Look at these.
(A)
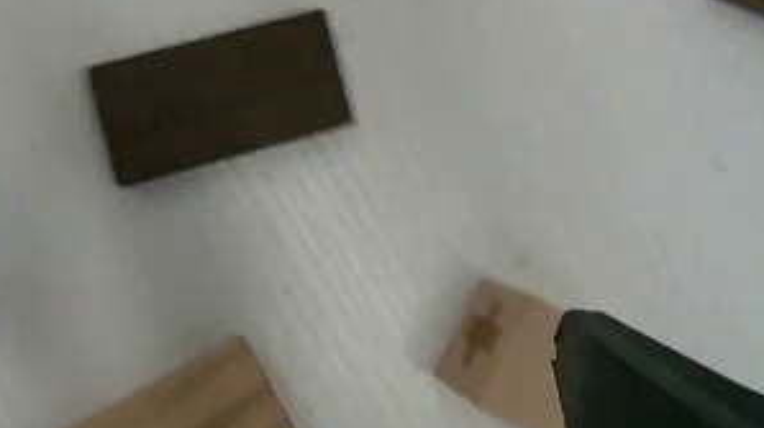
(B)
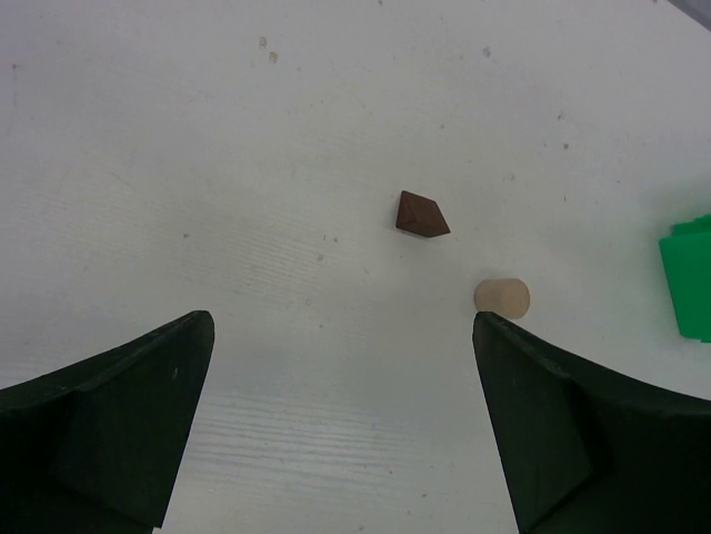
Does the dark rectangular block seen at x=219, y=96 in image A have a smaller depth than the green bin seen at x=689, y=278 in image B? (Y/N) Y.
